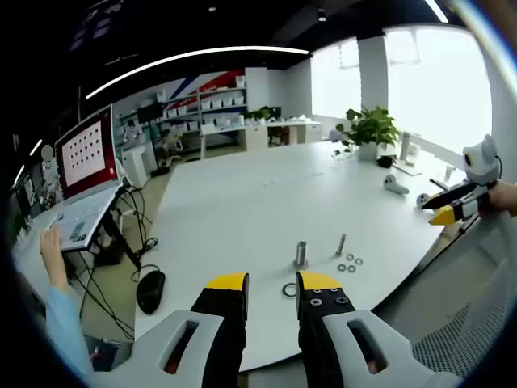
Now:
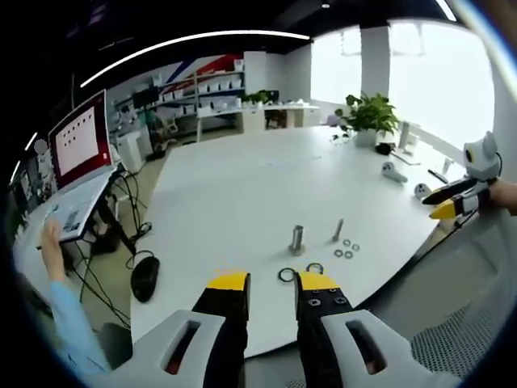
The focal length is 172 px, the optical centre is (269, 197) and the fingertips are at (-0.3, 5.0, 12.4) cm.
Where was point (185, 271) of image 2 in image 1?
[190, 285]
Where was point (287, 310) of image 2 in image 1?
[290, 322]
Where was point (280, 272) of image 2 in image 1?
[284, 287]
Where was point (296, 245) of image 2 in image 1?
[299, 261]
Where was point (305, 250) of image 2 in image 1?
[309, 265]
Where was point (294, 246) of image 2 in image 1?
[298, 262]
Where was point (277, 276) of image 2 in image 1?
[281, 291]
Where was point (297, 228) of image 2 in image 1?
[301, 244]
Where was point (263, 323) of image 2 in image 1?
[267, 335]
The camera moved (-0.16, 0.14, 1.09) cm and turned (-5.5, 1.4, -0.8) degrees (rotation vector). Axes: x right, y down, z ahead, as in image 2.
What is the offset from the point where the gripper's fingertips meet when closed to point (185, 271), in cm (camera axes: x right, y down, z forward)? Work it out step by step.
In image 1: (190, 285)
Lens distortion: too large to triangulate
Estimated depth: about 30.3 cm
Right of the camera: about -17.6 cm
Down from the camera: about 15.3 cm
From the fingertips = (right, down, depth) - fingertips = (-17.6, 15.3, 30.3) - (-0.3, 5.0, 12.4) = (-17.3, 10.3, 17.9) cm
Is that point where the fingertips would close? no
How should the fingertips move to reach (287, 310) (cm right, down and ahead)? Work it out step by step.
In image 1: (290, 322)
Lens distortion: too large to triangulate
Estimated depth: about 24.1 cm
Right of the camera: about 2.9 cm
Down from the camera: about 18.9 cm
From the fingertips = (right, down, depth) - fingertips = (2.9, 18.9, 24.1) - (-0.3, 5.0, 12.4) = (3.2, 13.9, 11.7) cm
Is that point where the fingertips would close? no
